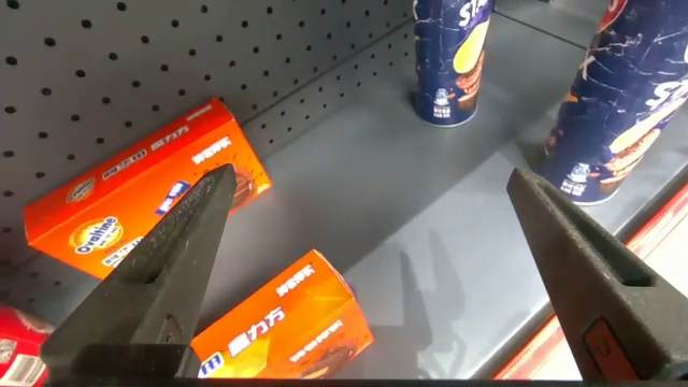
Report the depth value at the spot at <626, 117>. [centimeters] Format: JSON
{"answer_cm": 22.4}

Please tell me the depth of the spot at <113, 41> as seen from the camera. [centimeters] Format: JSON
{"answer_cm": 24.6}

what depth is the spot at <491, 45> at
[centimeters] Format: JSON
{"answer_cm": 44.0}

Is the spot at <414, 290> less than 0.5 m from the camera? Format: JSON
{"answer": true}

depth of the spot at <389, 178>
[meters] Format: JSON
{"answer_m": 0.351}

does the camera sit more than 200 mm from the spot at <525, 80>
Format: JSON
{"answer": true}

